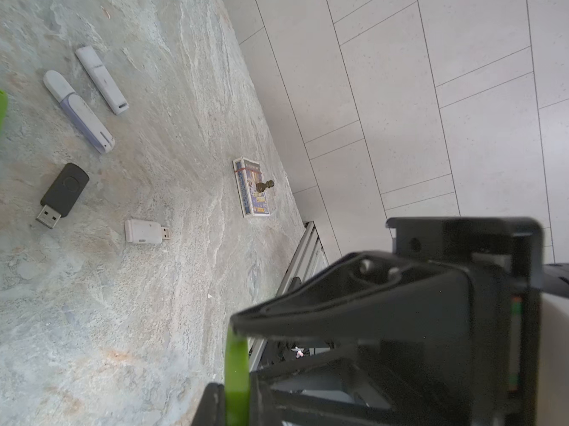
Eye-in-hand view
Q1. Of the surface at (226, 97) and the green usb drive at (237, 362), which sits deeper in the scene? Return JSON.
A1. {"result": "surface at (226, 97)"}

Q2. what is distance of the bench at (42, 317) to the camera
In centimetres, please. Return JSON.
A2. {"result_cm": 16.0}

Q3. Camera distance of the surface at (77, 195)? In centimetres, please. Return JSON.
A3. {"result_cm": 19.7}

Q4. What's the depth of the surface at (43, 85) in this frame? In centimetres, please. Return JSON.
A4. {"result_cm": 19.9}

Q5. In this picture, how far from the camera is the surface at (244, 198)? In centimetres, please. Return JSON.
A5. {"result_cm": 43.0}

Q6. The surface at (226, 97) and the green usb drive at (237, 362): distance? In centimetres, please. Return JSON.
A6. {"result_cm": 44.9}

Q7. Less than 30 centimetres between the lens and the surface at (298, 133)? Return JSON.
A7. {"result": false}

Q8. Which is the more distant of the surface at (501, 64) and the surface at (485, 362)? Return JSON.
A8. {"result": "surface at (501, 64)"}

